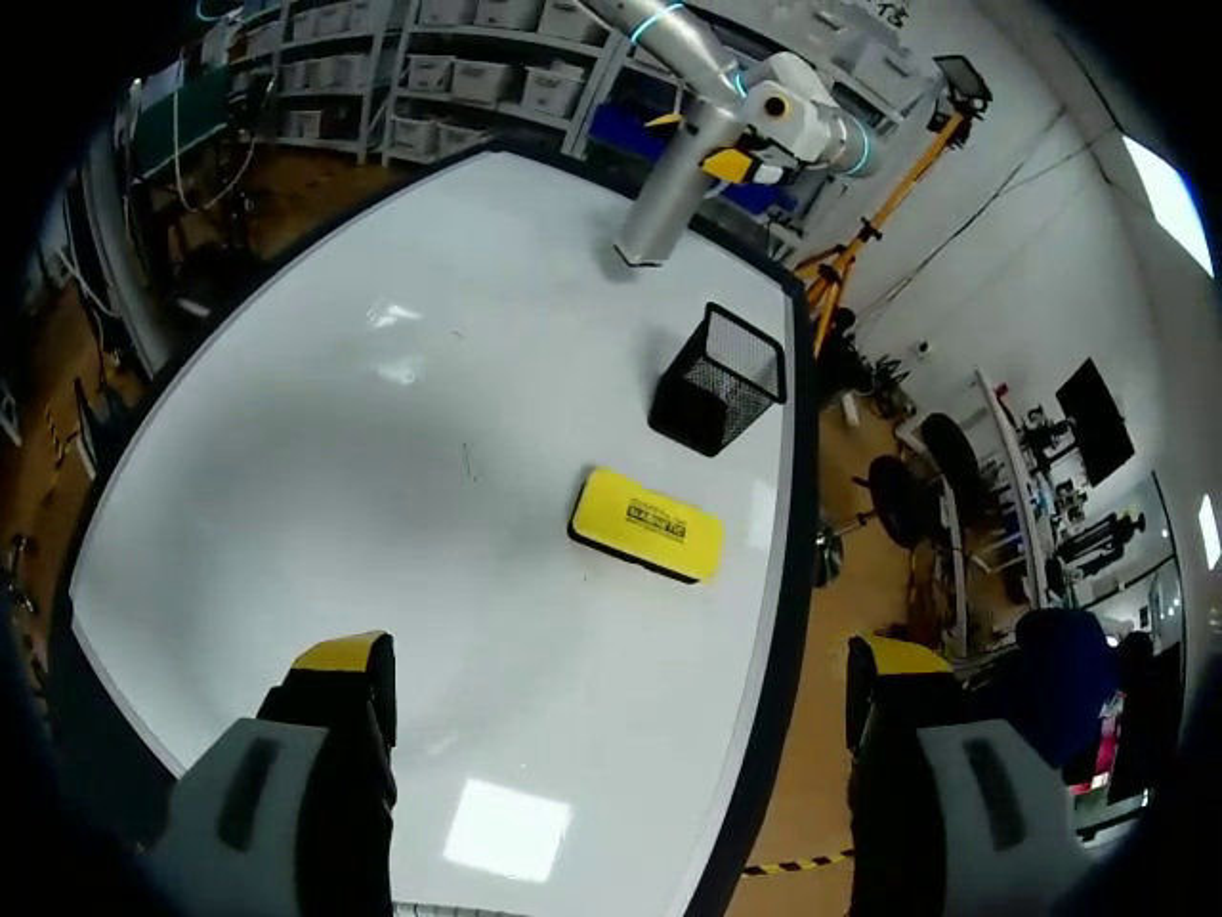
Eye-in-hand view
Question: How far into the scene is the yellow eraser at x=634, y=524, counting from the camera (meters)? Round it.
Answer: Around 0.27 meters

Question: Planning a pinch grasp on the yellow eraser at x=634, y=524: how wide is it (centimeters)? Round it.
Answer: Around 5 centimeters

